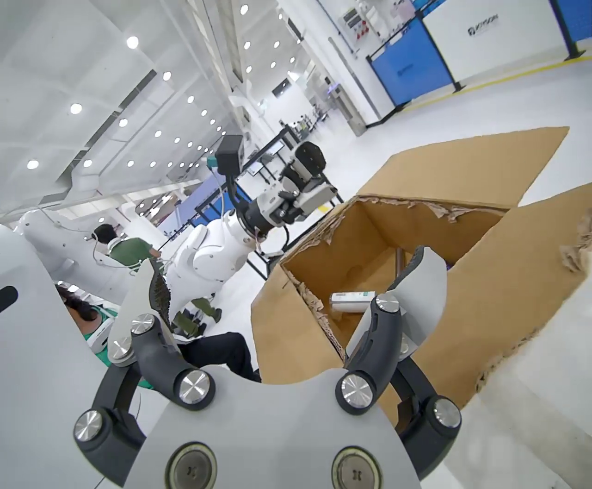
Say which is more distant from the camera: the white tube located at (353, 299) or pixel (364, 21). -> pixel (364, 21)
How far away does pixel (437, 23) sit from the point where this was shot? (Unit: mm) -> roughly 2405 mm
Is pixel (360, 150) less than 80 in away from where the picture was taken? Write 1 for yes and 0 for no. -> 0
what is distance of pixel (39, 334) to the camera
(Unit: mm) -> roughly 284 mm
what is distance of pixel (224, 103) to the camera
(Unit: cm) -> roughly 585.6 cm
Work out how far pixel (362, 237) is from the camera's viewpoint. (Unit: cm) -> roughly 51.7 cm
